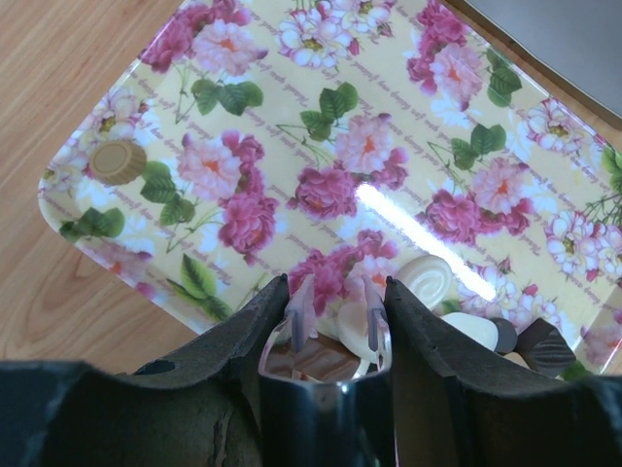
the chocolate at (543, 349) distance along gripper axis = 15 millimeters
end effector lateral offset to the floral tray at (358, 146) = right by 10 millimeters
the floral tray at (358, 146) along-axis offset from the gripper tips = 102 millimeters
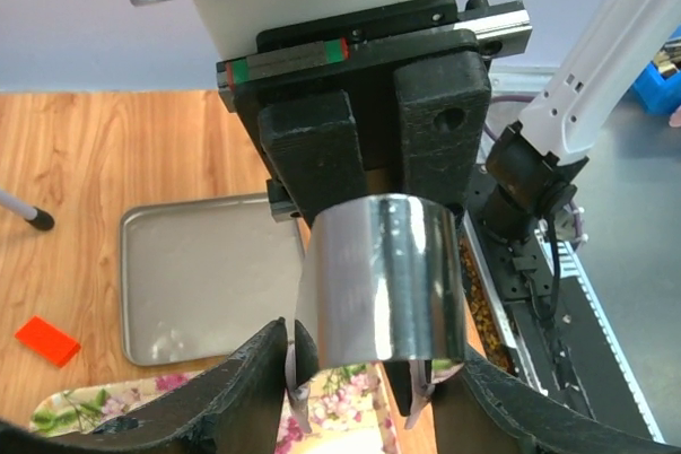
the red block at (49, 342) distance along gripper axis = 143 millimeters
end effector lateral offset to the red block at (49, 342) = left by 278 millimeters
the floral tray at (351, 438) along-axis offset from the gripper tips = 79 millimeters
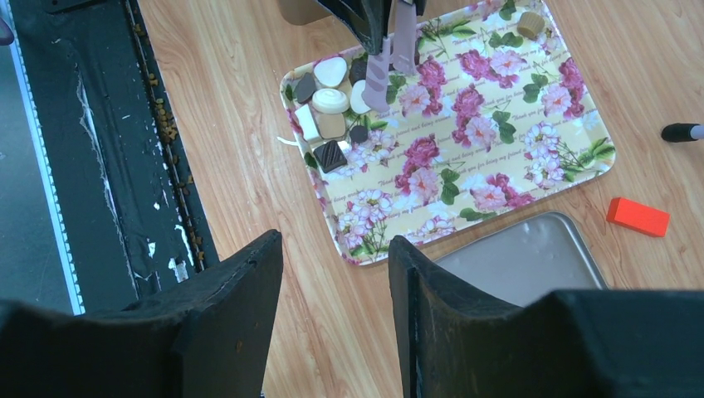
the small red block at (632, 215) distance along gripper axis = 129 millimeters
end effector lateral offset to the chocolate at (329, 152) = left by 14 millimeters
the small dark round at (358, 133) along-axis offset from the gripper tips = 201 millimeters
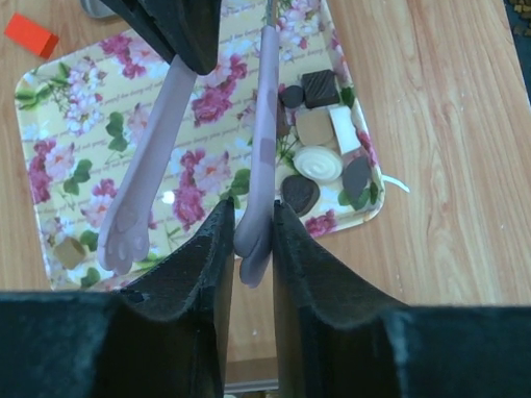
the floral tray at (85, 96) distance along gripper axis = 224 millimeters
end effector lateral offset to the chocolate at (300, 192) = right by 34 millimeters
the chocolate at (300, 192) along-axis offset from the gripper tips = 118 millimeters
